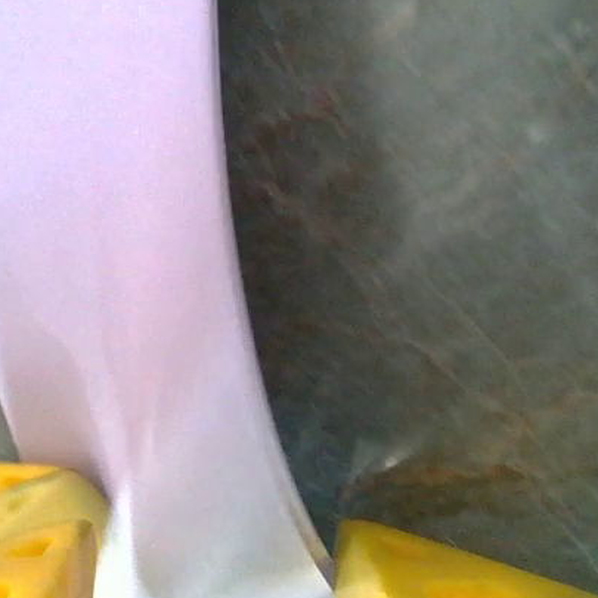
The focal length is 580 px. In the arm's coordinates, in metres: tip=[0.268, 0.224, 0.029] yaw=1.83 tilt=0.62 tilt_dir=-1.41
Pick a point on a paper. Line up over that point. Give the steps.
Paper: pixel (58, 108)
Going straight down, the gripper lands at: (253, 511)
Error right in the image ≈ -0.041 m
Error up in the image ≈ 0.067 m
Image right, in the arm's axes = (cos(yaw), sin(yaw)) = (cos(1.83), sin(1.83)) = (-0.256, 0.967)
Image up, in the arm's axes = (-sin(yaw), cos(yaw)) = (-0.967, -0.256)
Move = error right · image right + error up · image up = -0.041 · (-0.256, 0.967) + 0.067 · (-0.967, -0.256) = (-0.054, -0.057) m
New position = tip + move = (0.268, 0.224) + (-0.054, -0.057) = (0.214, 0.167) m
Length of the move = √((-0.054)² + (-0.057)²) = 0.079 m
Lined up before the move (within 0.02 m)? 0.079 ≥ 0.02, so no
